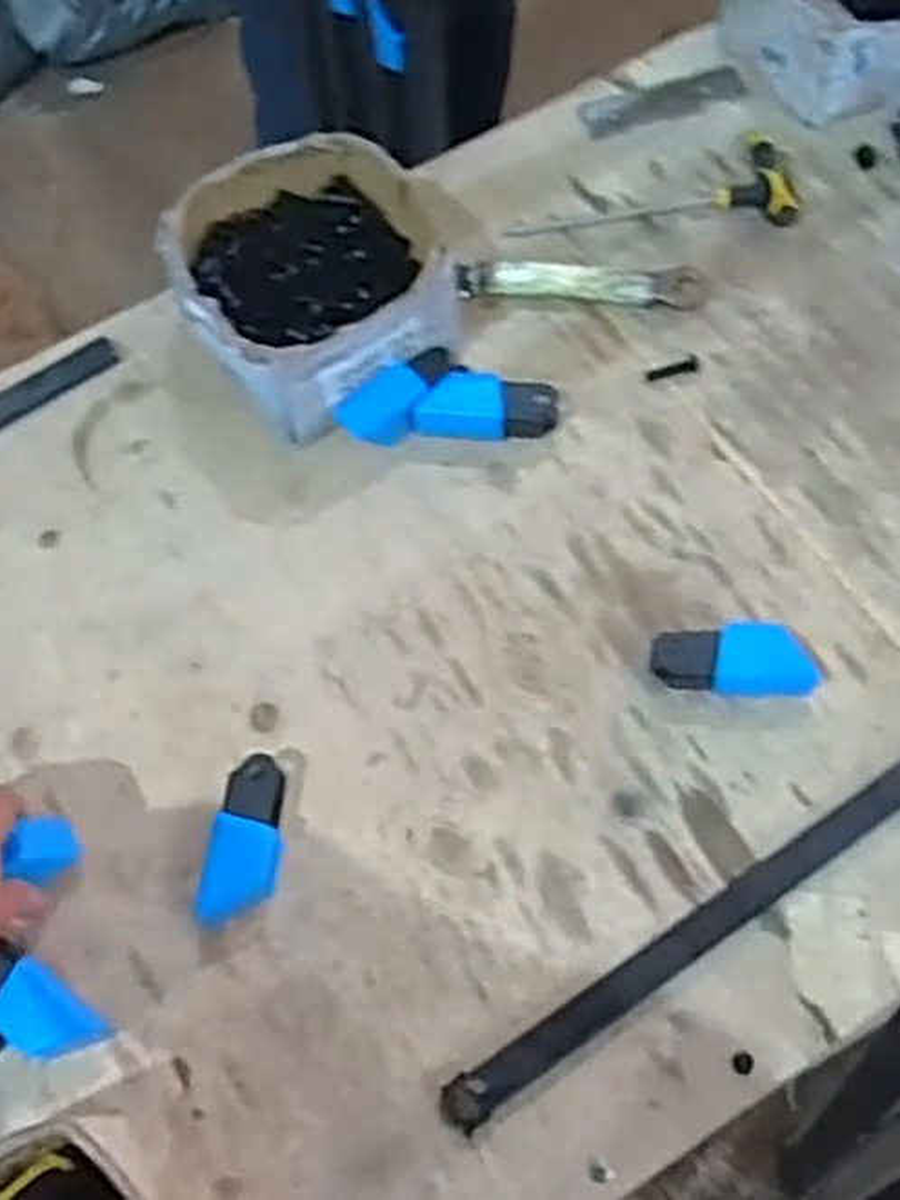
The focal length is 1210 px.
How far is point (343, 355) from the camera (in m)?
0.721
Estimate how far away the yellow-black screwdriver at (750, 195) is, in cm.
82.4
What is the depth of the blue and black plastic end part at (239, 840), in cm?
62.6
